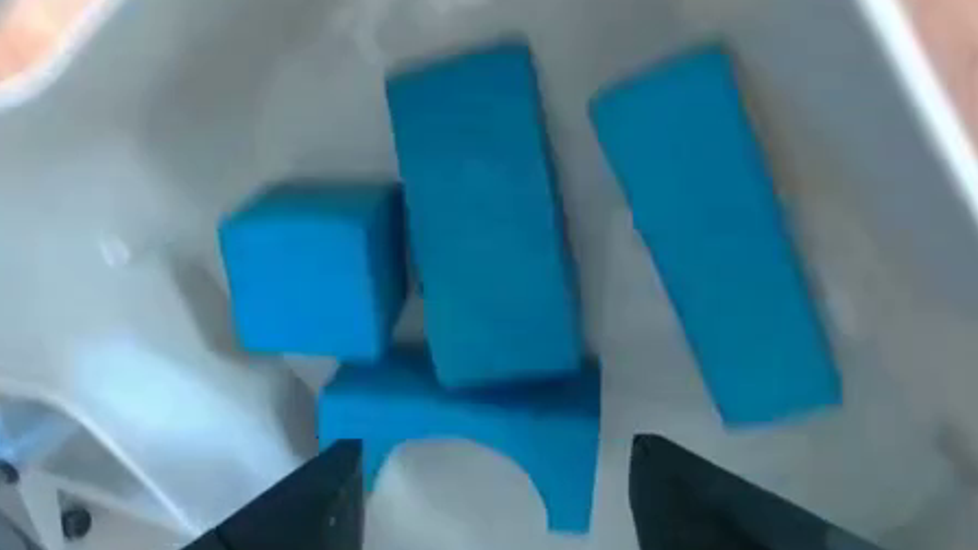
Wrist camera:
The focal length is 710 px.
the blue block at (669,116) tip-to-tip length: 7.1 cm
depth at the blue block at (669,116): 12.3 cm
